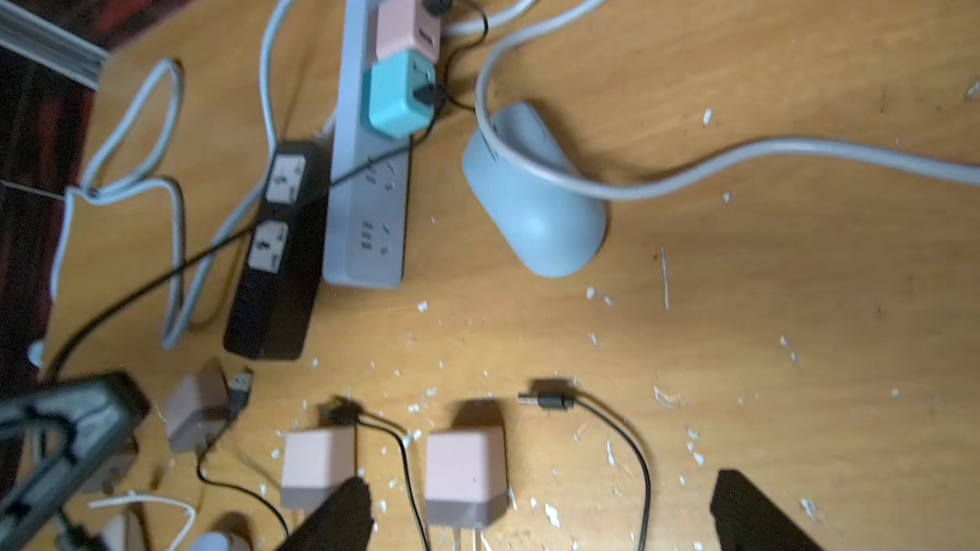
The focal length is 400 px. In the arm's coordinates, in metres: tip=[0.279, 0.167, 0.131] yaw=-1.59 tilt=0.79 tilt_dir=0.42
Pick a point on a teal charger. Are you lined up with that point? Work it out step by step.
Teal charger: pixel (400, 114)
Going straight down, the gripper lands at: (638, 430)
Error right in the picture ~ -0.128 m
Error up in the picture ~ 0.170 m
Picture right, in the arm's axes = (cos(yaw), sin(yaw)) = (cos(-1.59), sin(-1.59)) = (-0.019, -1.000)
Picture up, in the arm's axes = (-sin(yaw), cos(yaw)) = (1.000, -0.019)
Move = error right * picture right + error up * picture up = -0.128 * (-0.019, -1.000) + 0.170 * (1.000, -0.019) = (0.172, 0.125) m
Target = tip + move = (0.279, 0.167) + (0.172, 0.125) = (0.451, 0.292) m
Distance to move = sqrt(0.172**2 + 0.125**2) = 0.213 m
Lined up (within 0.02 m)? 0.213 >= 0.02, so no
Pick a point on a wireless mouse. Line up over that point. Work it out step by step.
Wireless mouse: pixel (551, 221)
Going straight down, the gripper lands at: (638, 430)
Error right in the picture ~ -0.038 m
Error up in the picture ~ 0.102 m
Picture right, in the arm's axes = (cos(yaw), sin(yaw)) = (cos(-1.59), sin(-1.59)) = (-0.019, -1.000)
Picture up, in the arm's axes = (-sin(yaw), cos(yaw)) = (1.000, -0.019)
Move = error right * picture right + error up * picture up = -0.038 * (-0.019, -1.000) + 0.102 * (1.000, -0.019) = (0.103, 0.036) m
Target = tip + move = (0.279, 0.167) + (0.103, 0.036) = (0.382, 0.203) m
Distance to move = sqrt(0.103**2 + 0.036**2) = 0.109 m
Already lined up (within 0.02 m)? 0.109 >= 0.02, so no
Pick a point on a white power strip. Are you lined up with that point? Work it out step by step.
White power strip: pixel (364, 244)
Going straight down, the gripper lands at: (638, 430)
Error right in the picture ~ -0.163 m
Error up in the picture ~ 0.100 m
Picture right, in the arm's axes = (cos(yaw), sin(yaw)) = (cos(-1.59), sin(-1.59)) = (-0.019, -1.000)
Picture up, in the arm's axes = (-sin(yaw), cos(yaw)) = (1.000, -0.019)
Move = error right * picture right + error up * picture up = -0.163 * (-0.019, -1.000) + 0.100 * (1.000, -0.019) = (0.103, 0.161) m
Target = tip + move = (0.279, 0.167) + (0.103, 0.161) = (0.382, 0.328) m
Distance to move = sqrt(0.103**2 + 0.161**2) = 0.191 m
Lined up (within 0.02 m)? 0.191 >= 0.02, so no
